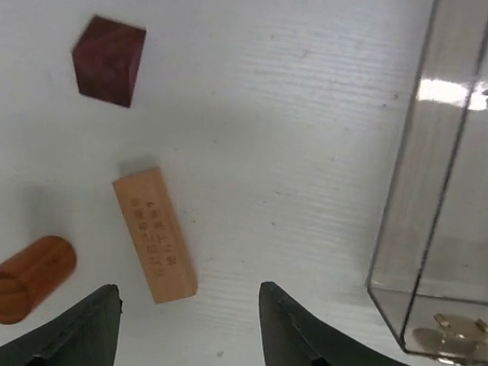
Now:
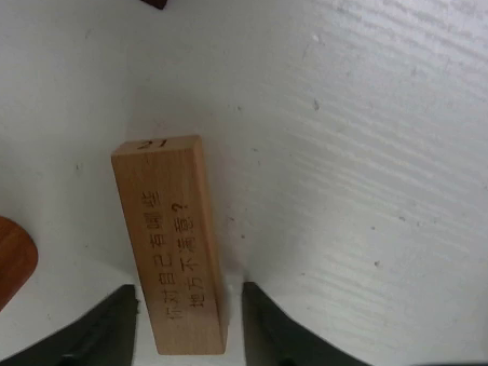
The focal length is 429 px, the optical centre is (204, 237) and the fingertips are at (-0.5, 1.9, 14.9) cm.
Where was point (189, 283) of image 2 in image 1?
[165, 249]
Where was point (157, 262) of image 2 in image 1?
[144, 240]
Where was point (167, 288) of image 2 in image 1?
[153, 255]
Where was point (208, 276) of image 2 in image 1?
[176, 244]
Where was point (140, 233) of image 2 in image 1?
[133, 223]
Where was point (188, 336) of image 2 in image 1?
[170, 286]
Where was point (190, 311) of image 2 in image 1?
[169, 268]
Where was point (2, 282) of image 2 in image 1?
[59, 265]
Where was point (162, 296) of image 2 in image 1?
[151, 261]
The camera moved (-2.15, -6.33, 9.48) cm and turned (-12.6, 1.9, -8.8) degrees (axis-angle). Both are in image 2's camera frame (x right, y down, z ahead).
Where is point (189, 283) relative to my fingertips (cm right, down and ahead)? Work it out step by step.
Match in image 1: (165, 249)
Lens distortion: small
Without the rotation = (165, 249) rotated by (12.6, -1.9, 8.8) degrees = (156, 146)
Parallax in y = 146 − 283 = -137 px
Pixels from centre = 146 − 237 = -91 px
Depth = (focal length × move down − pixels from centre × move ahead) ÷ parallax = (429 × (-6.33) − (-91) × 9.48) ÷ (-137) = (-2715.57 − (-862.68)) ÷ (-137) = -1852.89 ÷ (-137) = 13.5 cm
Right of the camera = (x − centre x) × depth ÷ focal length = (189 − 204) × 13.5 ÷ 429 = -0.5 cm
Down from the camera = (y − centre y) × depth ÷ focal length = (283 − 237) × 13.5 ÷ 429 = 1.4 cm
From the fingertips = (right, down, depth) − fingertips = (-0.5, 1.4, 13.5) − (-0.5, 1.9, 14.9) = (0.0, -0.5, -1.4) cm
Between the fingers? maybe
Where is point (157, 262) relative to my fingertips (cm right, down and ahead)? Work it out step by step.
Match in image 1: (144, 240)
Lens distortion: small
Without the rotation = (144, 240) rotated by (12.6, -1.9, 8.8) degrees = (135, 134)
Parallax in y = 134 − 262 = -128 px
Pixels from centre = 134 − 237 = -103 px
Depth = (focal length × move down − pixels from centre × move ahead) ÷ parallax = (429 × (-6.33) − (-103) × 9.48) ÷ (-128) = (-2715.57 − (-976.44)) ÷ (-128) = -1739.13 ÷ (-128) = 13.6 cm
Right of the camera = (x − centre x) × depth ÷ focal length = (157 − 204) × 13.6 ÷ 429 = -1.5 cm
Down from the camera = (y − centre y) × depth ÷ focal length = (262 − 237) × 13.6 ÷ 429 = 0.8 cm
From the fingertips = (right, down, depth) − fingertips = (-1.5, 0.8, 13.6) − (-0.5, 1.9, 14.9) = (-1.0, -1.1, -1.3) cm
Between the fingers? maybe
